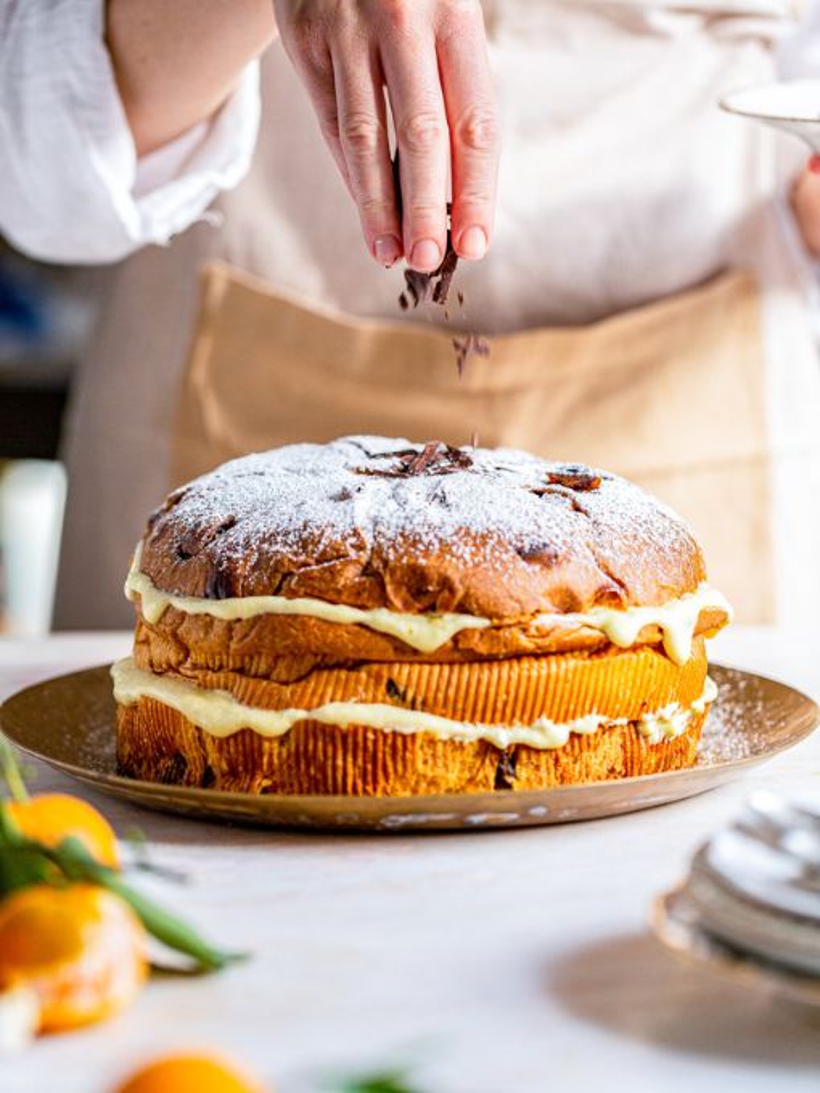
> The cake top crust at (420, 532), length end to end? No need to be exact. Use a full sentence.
The true length of the cake top crust at (420, 532), not its pixel size, is 208 mm.
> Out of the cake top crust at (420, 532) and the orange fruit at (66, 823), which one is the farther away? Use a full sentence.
Comparing how far the cake top crust at (420, 532) and the orange fruit at (66, 823) are from the camera, the farther is the cake top crust.
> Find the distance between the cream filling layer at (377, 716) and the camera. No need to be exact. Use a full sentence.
The depth of the cream filling layer at (377, 716) is 855 mm.
